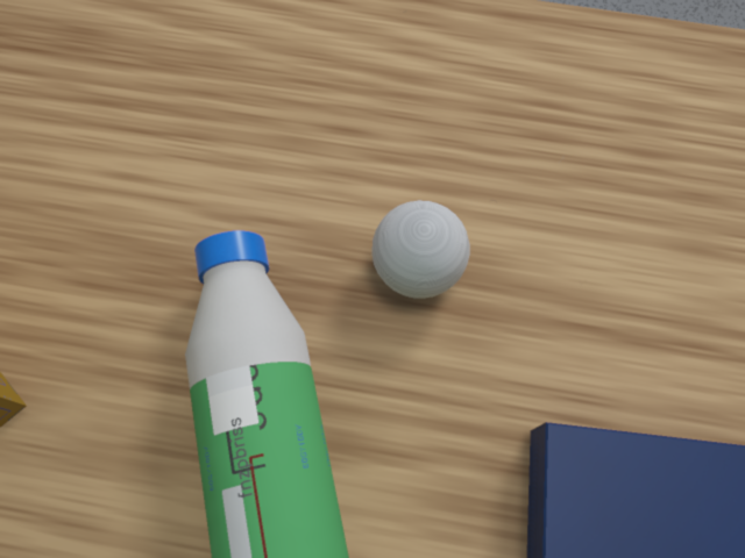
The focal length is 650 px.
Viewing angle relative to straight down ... 20 deg
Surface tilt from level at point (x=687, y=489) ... 0 deg
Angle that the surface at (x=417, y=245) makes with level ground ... 21 deg
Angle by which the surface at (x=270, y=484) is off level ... 9 deg
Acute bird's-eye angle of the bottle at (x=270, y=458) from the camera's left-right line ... 77 deg
